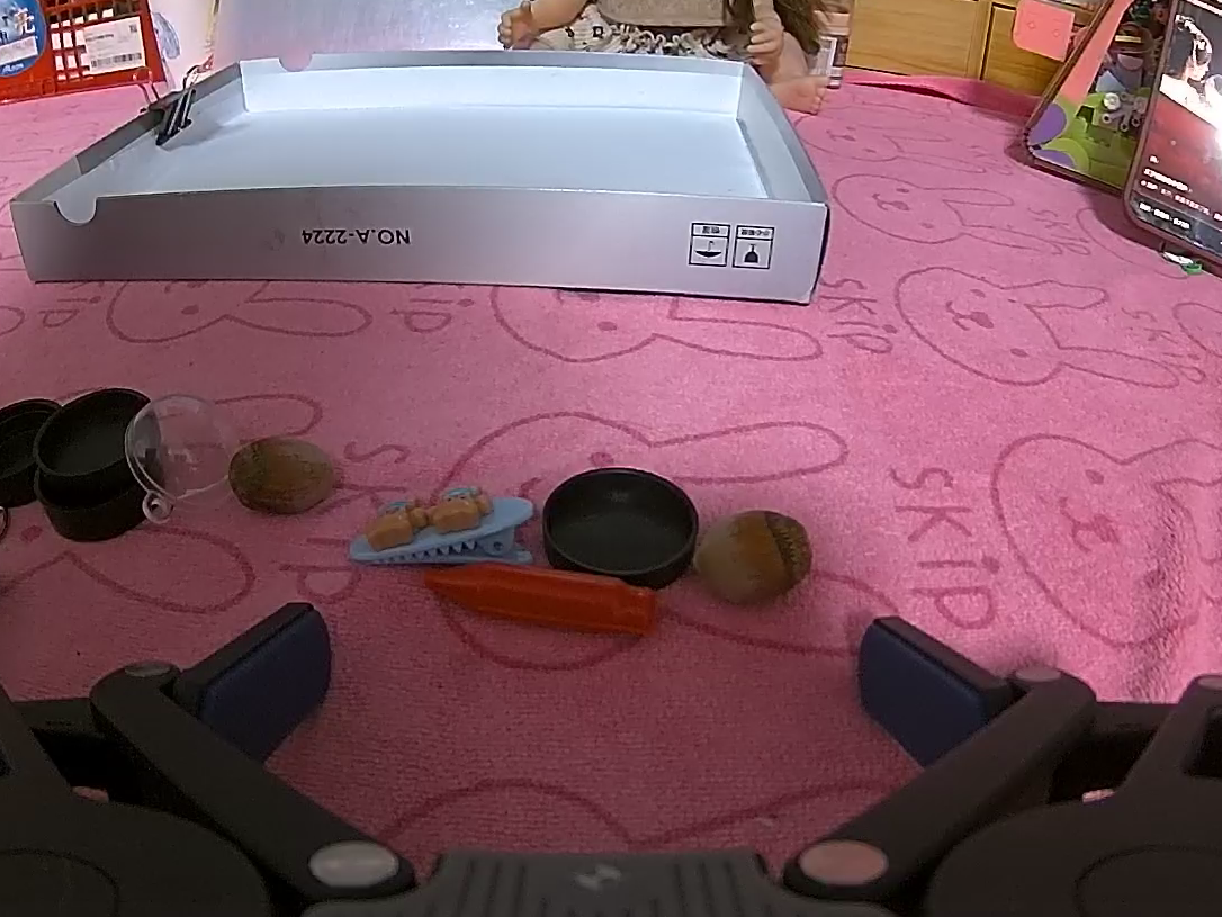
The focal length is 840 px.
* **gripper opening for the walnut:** 1 inch.
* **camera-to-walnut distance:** 6 inches.
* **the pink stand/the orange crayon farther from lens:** The pink stand.
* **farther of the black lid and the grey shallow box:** The grey shallow box.
